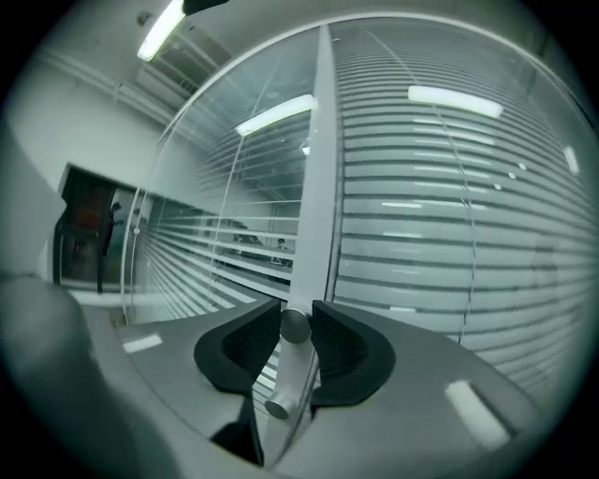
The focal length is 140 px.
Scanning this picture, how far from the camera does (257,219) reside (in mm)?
203

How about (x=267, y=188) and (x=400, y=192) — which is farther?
(x=267, y=188)

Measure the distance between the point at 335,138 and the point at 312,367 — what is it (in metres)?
0.261

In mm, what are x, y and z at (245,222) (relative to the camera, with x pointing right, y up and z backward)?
(-85, 23, -212)

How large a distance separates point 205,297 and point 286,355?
194 millimetres

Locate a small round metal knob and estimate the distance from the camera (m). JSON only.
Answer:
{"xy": [294, 324], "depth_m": 0.110}

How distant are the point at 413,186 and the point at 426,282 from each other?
99mm

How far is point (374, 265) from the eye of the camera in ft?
0.423

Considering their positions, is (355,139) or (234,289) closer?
(355,139)

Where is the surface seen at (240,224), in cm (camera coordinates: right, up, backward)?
(-9.6, 2.0, -21.6)

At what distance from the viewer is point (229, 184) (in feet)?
0.810

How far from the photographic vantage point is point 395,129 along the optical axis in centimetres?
13.8

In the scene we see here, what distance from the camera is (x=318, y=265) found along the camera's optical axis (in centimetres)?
12.8

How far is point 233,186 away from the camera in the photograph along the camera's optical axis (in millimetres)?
241

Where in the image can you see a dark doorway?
(84, 234)

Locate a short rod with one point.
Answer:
[278,401]

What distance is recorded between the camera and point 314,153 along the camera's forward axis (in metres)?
0.154

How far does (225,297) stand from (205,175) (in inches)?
11.71

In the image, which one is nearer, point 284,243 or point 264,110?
point 284,243

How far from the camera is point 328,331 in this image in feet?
0.258

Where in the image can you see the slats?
(440, 216)
